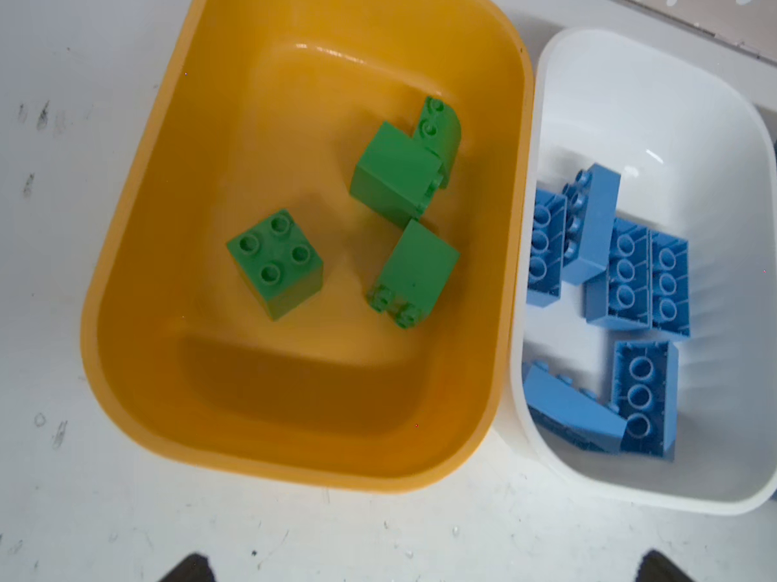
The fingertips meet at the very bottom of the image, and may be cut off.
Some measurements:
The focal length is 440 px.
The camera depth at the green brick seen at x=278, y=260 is 20 cm.
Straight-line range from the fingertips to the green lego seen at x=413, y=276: 15 cm.
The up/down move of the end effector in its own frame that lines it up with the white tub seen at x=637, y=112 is 7 cm up.
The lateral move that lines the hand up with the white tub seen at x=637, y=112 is 15 cm to the right.
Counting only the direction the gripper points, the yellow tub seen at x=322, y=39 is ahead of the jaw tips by 25 cm.
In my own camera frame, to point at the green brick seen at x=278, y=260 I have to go up.
